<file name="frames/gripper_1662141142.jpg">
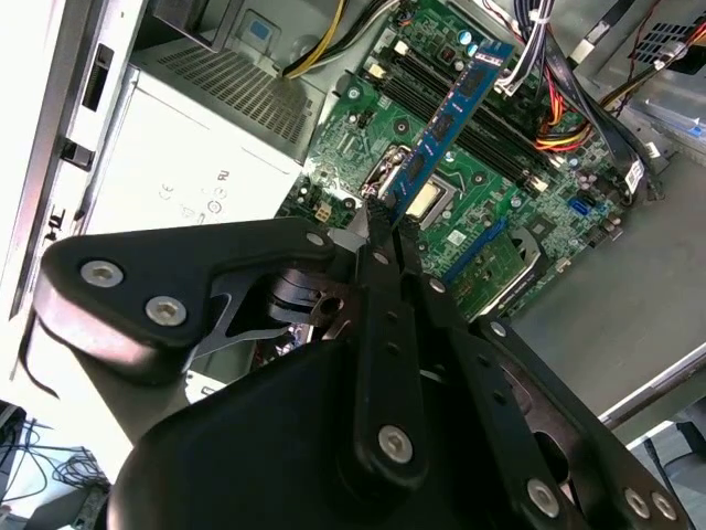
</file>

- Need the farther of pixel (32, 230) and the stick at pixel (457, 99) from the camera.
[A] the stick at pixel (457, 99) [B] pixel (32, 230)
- B
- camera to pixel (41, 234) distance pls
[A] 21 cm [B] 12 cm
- A
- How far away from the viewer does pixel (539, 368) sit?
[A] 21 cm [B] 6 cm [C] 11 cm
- C
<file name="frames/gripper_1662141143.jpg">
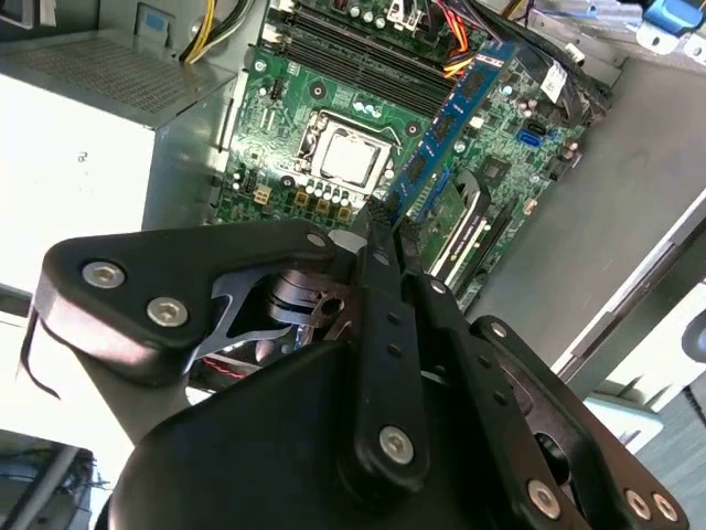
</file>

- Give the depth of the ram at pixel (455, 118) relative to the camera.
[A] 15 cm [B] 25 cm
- A
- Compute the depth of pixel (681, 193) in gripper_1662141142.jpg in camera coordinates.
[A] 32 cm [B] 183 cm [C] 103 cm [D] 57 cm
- A
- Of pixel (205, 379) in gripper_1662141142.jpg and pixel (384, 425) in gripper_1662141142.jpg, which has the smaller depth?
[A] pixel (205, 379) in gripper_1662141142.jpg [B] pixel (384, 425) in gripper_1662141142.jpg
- B
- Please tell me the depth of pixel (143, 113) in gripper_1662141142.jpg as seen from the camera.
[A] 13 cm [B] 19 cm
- B
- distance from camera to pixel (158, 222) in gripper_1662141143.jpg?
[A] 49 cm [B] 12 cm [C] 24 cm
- C
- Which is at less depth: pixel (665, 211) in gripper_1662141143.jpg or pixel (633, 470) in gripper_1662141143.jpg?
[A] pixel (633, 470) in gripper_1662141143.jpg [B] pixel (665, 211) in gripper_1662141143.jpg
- A
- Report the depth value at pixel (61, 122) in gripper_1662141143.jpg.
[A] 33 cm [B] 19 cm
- B
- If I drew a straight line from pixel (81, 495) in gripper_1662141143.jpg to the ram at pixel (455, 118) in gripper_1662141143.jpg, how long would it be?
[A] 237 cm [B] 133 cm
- A
